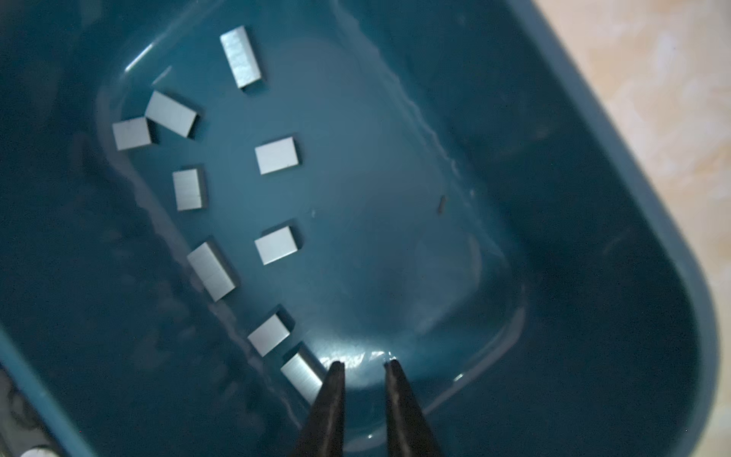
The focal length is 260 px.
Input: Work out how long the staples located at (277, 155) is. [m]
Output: 0.020 meters.
